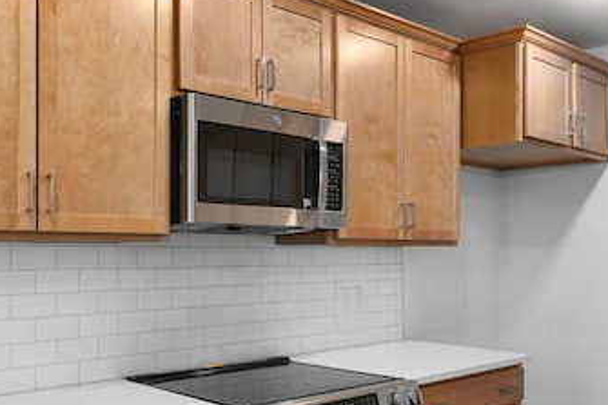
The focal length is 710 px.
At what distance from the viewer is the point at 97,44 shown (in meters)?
2.07

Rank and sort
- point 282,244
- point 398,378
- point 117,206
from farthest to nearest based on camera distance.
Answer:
point 282,244, point 398,378, point 117,206

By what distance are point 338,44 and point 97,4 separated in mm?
1081

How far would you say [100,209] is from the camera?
2.04 m

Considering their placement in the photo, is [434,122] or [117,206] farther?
[434,122]

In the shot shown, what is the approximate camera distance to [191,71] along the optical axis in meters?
2.31

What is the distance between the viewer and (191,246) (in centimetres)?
271

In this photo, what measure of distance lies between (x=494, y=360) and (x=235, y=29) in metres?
1.73

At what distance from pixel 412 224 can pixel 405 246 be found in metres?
0.32

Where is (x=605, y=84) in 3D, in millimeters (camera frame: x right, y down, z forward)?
(1567, -609, 4024)

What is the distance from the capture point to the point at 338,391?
2.29 metres

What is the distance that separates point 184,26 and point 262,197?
616 millimetres

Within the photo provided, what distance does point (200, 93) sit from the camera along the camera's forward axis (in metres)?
2.33

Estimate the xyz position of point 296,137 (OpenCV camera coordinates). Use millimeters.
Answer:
(-31, -232, 2601)

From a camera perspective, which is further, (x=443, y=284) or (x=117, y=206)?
(x=443, y=284)

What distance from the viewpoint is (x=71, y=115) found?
200 cm

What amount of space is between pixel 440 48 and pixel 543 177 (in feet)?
4.19

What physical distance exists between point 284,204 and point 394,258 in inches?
51.2

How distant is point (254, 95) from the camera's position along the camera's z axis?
2.51 meters

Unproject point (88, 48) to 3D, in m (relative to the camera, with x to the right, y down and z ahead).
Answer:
(-0.63, -0.45, 2.05)

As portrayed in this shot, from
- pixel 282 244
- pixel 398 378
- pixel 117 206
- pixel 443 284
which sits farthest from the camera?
pixel 443 284

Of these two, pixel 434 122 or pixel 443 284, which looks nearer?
pixel 434 122

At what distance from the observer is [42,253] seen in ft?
7.38
